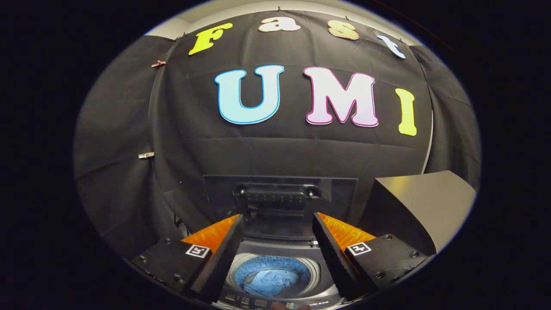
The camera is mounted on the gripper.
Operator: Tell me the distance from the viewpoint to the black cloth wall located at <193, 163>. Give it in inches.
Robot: 26.1 in
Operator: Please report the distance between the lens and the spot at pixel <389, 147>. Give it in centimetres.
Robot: 56.2 cm
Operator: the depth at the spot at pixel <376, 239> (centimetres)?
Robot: 6.6 cm
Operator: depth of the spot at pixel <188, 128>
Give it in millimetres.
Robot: 612 mm
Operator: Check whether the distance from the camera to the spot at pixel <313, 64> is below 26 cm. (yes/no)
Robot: no
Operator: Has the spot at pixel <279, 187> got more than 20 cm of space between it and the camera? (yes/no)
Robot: yes
